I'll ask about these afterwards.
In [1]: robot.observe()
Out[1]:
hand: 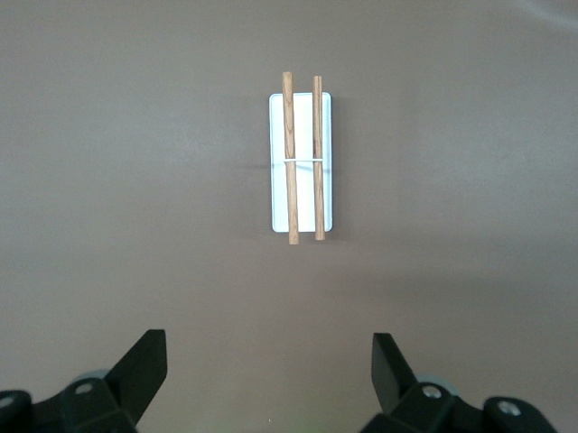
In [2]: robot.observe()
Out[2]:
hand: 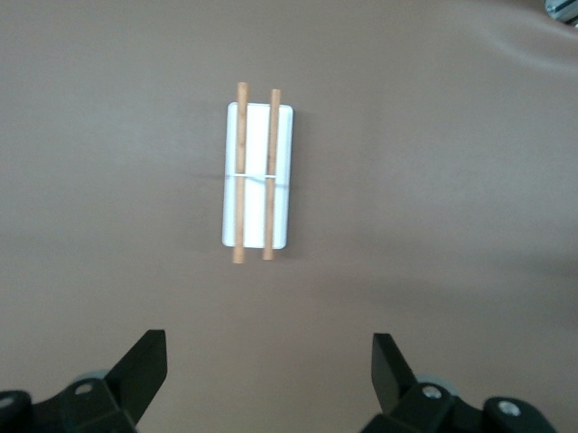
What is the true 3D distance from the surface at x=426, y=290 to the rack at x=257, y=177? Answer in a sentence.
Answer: The surface at x=426, y=290 and the rack at x=257, y=177 are 14.5 inches apart.
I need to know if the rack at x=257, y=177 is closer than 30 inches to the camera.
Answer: Yes
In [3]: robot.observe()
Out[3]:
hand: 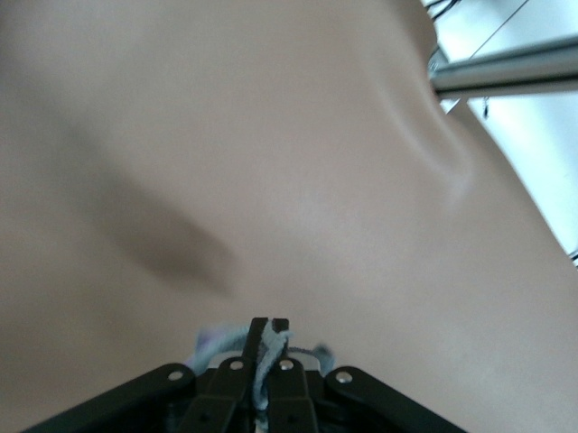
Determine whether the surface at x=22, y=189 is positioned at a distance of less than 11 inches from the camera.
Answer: No
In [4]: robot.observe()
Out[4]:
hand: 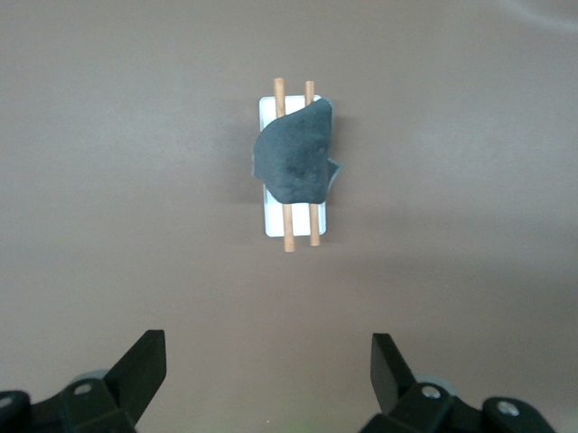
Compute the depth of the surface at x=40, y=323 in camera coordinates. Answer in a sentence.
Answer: The surface at x=40, y=323 sits 25.5 inches from the camera.
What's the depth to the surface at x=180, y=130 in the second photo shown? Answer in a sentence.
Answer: The camera sees the surface at x=180, y=130 in the second photo shown at a depth of 23.0 inches.
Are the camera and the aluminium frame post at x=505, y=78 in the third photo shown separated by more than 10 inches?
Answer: Yes
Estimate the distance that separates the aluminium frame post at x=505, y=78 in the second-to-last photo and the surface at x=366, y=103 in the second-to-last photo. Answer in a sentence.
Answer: The straight-line distance between the aluminium frame post at x=505, y=78 in the second-to-last photo and the surface at x=366, y=103 in the second-to-last photo is 6.5 inches.
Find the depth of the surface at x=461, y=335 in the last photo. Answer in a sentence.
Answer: By my estimate, the surface at x=461, y=335 in the last photo is 25.9 inches from the camera.
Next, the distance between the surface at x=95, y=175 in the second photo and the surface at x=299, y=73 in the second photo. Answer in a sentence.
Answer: A string stretched from the surface at x=95, y=175 in the second photo to the surface at x=299, y=73 in the second photo would measure 15.1 inches.
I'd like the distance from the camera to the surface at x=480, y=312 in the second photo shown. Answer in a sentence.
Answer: The photo places the surface at x=480, y=312 in the second photo shown at a depth of 24.7 inches.
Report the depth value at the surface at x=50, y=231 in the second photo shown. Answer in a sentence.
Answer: The distance from the camera to the surface at x=50, y=231 in the second photo shown is 23.3 inches.
